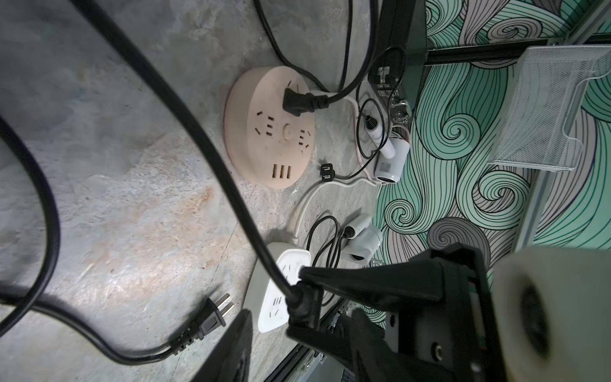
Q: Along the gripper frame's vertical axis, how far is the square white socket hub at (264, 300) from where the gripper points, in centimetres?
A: down: 11.9
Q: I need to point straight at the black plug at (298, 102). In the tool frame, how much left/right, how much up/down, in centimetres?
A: left: 0.3, up: 7.0
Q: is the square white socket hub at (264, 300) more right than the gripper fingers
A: no
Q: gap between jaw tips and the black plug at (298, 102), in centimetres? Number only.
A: 16.6
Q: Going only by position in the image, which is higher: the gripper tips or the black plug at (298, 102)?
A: the black plug at (298, 102)
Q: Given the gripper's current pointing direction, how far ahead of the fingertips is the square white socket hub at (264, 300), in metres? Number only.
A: 0.102
